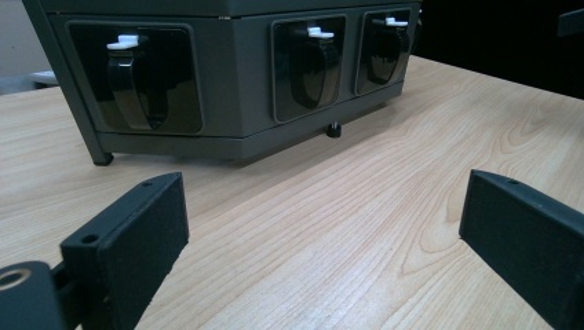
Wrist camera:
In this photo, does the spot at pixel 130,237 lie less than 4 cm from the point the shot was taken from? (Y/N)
N
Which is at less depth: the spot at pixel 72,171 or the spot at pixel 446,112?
The spot at pixel 72,171
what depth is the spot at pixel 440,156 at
32.5 cm
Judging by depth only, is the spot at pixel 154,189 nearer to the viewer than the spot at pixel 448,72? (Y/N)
Y
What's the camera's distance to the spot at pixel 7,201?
23.1 cm
